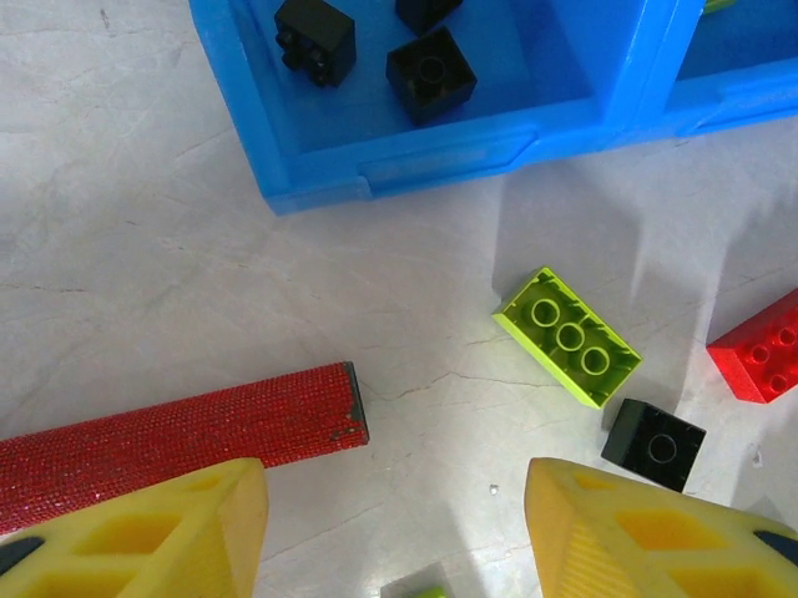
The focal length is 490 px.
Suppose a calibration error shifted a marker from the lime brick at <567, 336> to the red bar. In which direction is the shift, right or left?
left
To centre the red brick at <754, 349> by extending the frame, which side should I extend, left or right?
right
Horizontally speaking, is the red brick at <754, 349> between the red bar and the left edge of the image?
no
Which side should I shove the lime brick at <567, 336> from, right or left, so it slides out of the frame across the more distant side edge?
right
